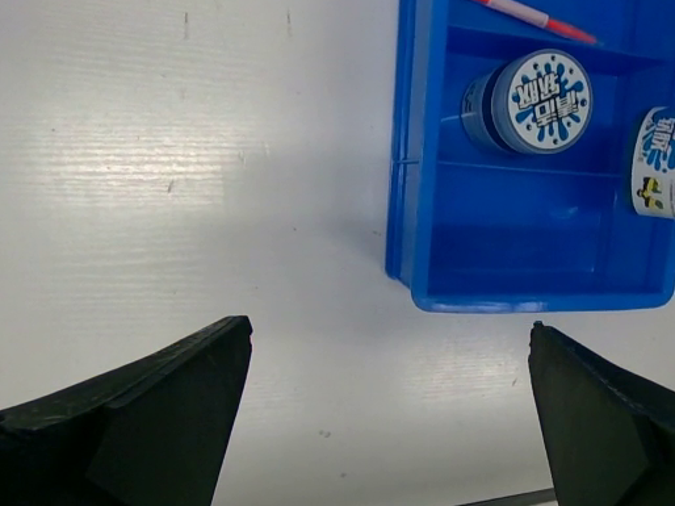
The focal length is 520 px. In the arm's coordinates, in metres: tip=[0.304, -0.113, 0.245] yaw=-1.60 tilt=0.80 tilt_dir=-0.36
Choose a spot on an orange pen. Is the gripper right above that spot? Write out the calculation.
Orange pen: at (519, 9)
Where the gripper would land: (297, 254)
Error right in the image ≈ 0.160 m
Error up in the image ≈ 0.176 m
Image right, in the arm's axes = (cos(yaw), sin(yaw)) = (cos(-1.60), sin(-1.60)) = (-0.029, -1.000)
Image up, in the arm's axes = (-sin(yaw), cos(yaw)) = (1.000, -0.029)
Move = error right × image right + error up × image up = 0.160 × (-0.029, -1.000) + 0.176 × (1.000, -0.029) = (0.171, -0.165) m
New position = tip + move = (0.304, -0.113) + (0.171, -0.165) = (0.475, -0.278) m
Distance to move = √(0.171² + (-0.165)²) = 0.238 m
Lined up (within 0.02 m)? 0.238 ≥ 0.02, so no
